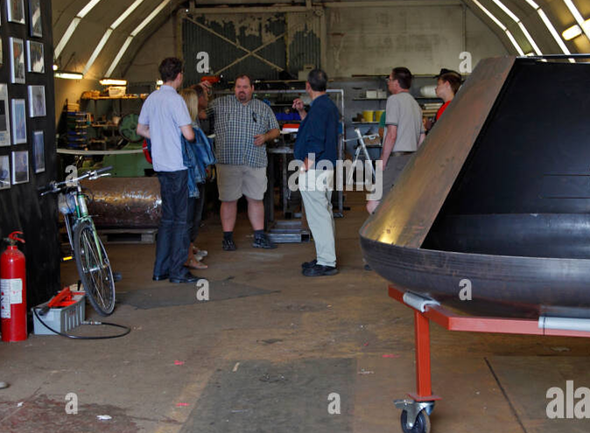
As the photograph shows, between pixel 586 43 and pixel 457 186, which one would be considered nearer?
pixel 457 186

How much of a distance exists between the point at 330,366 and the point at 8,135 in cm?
262

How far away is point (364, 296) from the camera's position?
23.7 feet

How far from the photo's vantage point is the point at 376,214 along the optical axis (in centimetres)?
423

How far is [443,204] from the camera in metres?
3.88

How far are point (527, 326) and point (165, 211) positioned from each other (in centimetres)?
484

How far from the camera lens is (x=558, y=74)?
4.51 meters

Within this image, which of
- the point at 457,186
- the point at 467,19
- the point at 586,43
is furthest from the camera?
the point at 467,19

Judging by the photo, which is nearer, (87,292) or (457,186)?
(457,186)

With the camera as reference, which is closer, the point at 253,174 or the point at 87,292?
the point at 87,292

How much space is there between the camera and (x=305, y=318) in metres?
6.48

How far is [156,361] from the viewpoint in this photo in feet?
17.7

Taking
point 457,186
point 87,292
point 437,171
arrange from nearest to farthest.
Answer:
point 437,171 → point 457,186 → point 87,292

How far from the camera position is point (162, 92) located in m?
7.74

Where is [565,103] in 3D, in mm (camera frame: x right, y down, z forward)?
(1368, -570, 4590)

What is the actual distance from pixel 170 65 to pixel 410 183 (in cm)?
421

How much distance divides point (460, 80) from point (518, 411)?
4497mm

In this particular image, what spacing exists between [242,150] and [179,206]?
2217 millimetres

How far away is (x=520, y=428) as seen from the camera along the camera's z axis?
13.5ft

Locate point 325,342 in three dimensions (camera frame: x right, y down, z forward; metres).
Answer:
(0.19, 0.80, 5.80)

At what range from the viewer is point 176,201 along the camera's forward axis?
7.75 metres

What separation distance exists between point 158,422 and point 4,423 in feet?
2.31

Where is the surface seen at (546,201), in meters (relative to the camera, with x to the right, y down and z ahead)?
(1.32, -0.08, 4.77)
